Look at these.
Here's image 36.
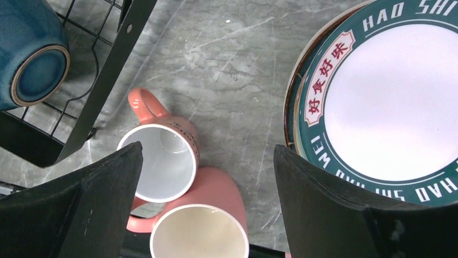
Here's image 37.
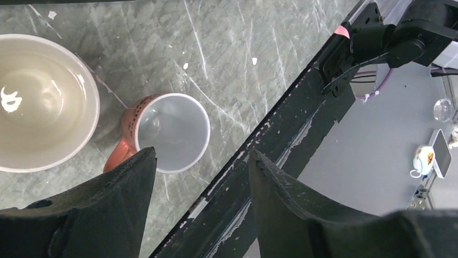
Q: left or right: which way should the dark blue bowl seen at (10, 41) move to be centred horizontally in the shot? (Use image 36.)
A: right
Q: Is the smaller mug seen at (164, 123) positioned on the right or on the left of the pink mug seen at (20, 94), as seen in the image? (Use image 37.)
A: right
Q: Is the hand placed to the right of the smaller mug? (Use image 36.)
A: yep
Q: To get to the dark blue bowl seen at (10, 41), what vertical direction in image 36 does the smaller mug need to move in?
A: up
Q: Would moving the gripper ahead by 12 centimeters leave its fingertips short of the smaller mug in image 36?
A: nope
